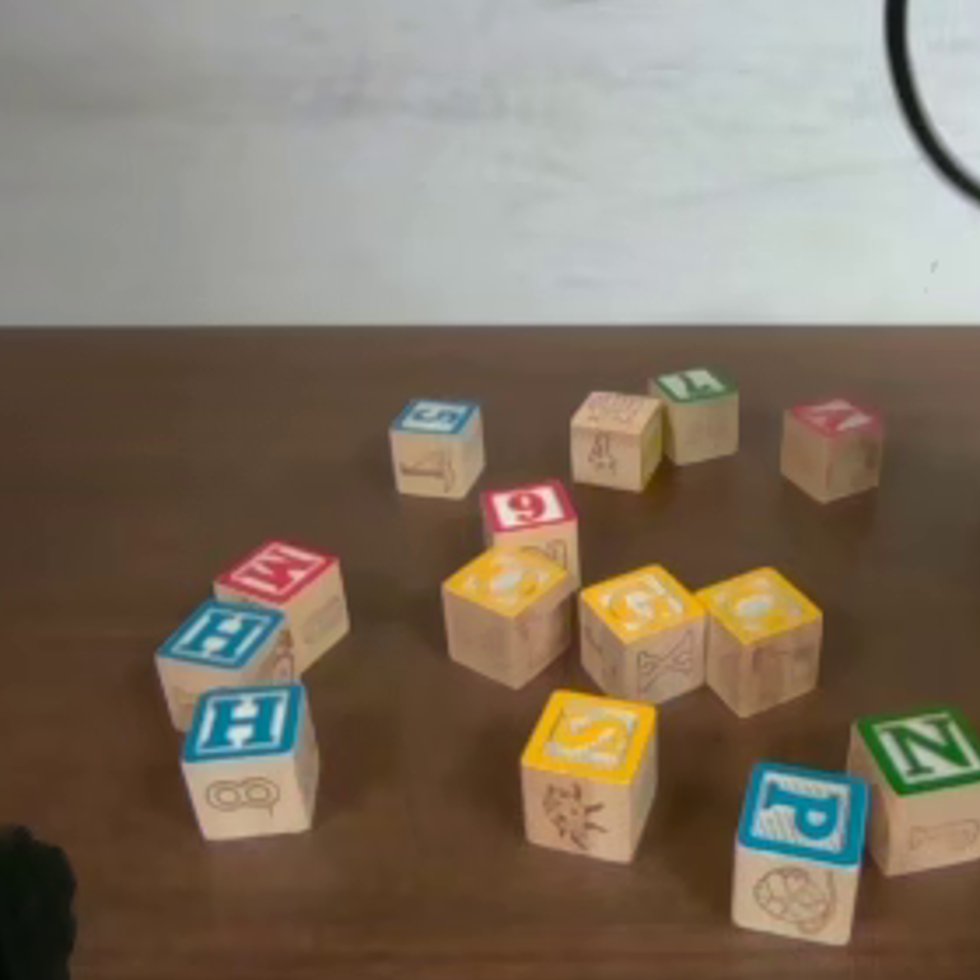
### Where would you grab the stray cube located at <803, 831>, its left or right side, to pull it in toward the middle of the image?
Left

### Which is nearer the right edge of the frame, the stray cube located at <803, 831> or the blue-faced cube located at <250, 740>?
The stray cube

